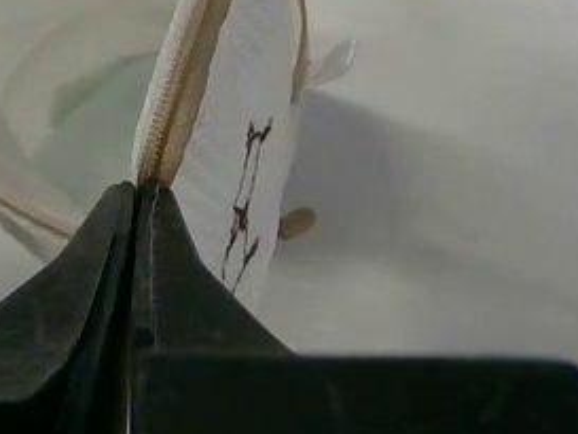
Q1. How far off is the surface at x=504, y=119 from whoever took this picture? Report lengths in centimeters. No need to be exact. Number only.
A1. 47

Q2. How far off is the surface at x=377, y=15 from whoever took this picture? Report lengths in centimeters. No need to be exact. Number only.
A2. 50

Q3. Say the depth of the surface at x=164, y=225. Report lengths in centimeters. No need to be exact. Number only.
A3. 12

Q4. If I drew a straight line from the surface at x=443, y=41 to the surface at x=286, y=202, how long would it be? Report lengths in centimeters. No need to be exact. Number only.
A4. 13

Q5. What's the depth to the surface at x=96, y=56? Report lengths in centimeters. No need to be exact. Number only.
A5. 32

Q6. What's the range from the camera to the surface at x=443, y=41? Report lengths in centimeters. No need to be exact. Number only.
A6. 48

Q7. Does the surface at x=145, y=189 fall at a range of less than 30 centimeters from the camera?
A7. yes

